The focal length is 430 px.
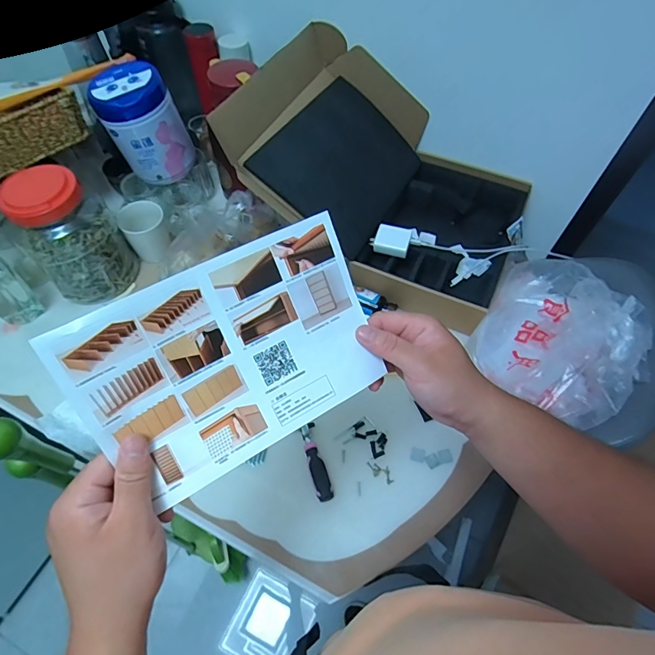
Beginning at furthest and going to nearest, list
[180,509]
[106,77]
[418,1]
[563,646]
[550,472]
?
[418,1], [106,77], [180,509], [550,472], [563,646]

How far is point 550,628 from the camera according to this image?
0.24 metres

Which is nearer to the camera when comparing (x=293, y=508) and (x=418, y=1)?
(x=293, y=508)

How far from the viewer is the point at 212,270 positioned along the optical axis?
0.29m

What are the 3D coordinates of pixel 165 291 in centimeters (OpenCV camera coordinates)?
(-10.6, -2.3, 27.9)

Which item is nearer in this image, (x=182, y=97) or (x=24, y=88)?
(x=24, y=88)

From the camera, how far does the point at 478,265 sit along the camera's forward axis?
85.5 centimetres

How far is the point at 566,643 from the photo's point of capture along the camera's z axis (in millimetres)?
228

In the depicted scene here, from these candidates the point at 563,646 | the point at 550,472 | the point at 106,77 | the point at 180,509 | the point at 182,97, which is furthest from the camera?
the point at 182,97

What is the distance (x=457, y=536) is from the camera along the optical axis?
48.82 inches

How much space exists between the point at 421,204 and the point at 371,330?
0.64 meters

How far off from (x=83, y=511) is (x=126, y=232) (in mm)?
671

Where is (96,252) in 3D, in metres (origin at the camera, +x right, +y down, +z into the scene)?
(-0.396, -0.130, 0.733)

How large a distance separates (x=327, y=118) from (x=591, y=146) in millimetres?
489

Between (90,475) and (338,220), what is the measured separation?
0.60 meters

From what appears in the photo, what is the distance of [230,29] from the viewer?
35.37 inches

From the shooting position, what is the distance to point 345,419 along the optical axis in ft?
2.26

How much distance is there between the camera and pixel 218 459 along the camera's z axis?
0.993 feet

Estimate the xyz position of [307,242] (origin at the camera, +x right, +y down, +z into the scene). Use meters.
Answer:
(-0.015, -0.063, 0.318)

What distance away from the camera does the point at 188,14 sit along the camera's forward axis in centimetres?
91.0

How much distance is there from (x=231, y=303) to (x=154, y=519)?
147mm

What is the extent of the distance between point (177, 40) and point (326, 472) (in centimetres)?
92.9

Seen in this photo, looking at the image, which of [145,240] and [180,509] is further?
[145,240]
